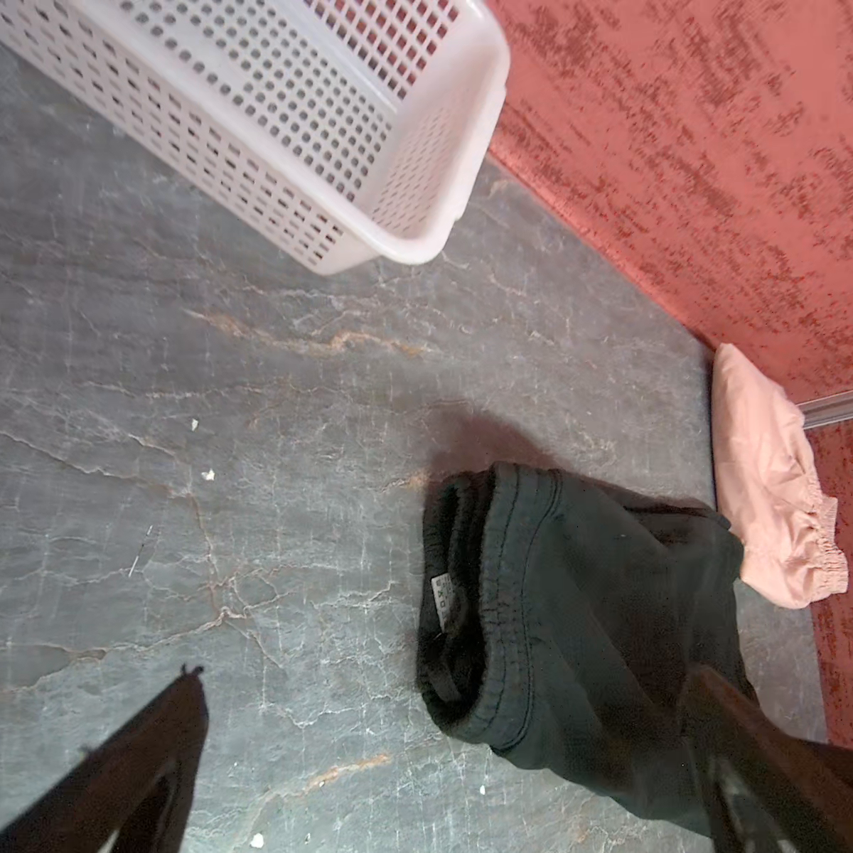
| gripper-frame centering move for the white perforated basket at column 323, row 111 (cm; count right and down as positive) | [-9.2, -12.5] |
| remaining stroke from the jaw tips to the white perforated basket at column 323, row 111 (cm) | 39.3 |
